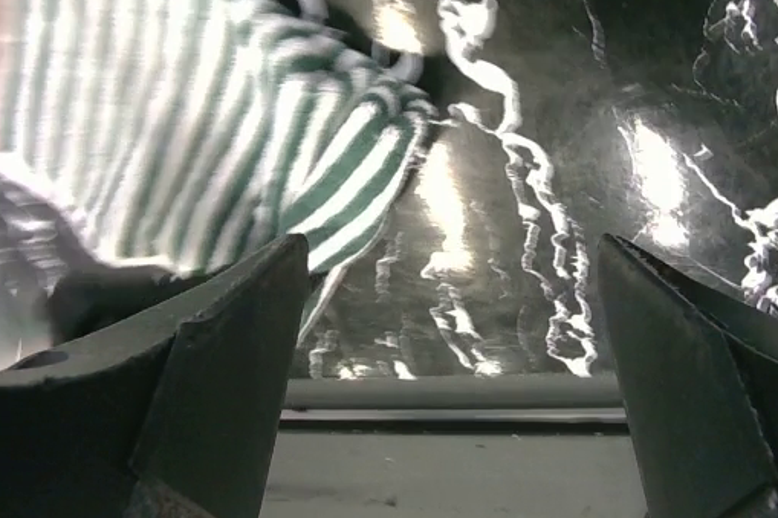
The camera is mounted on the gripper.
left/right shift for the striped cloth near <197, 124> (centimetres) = left: 13.2
